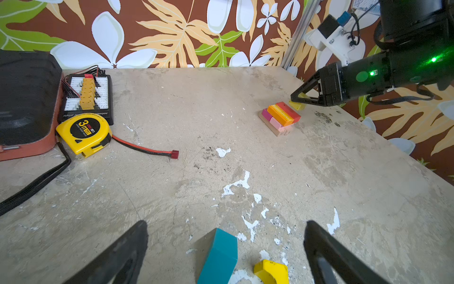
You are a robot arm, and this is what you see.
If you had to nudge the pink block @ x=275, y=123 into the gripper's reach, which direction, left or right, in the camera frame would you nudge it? left
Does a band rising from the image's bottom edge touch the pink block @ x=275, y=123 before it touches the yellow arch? no
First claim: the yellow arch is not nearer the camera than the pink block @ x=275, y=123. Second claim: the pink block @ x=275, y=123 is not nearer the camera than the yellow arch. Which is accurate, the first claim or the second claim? the second claim
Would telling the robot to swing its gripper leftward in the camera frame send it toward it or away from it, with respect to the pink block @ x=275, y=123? away from it
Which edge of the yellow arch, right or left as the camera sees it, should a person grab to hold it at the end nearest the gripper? left
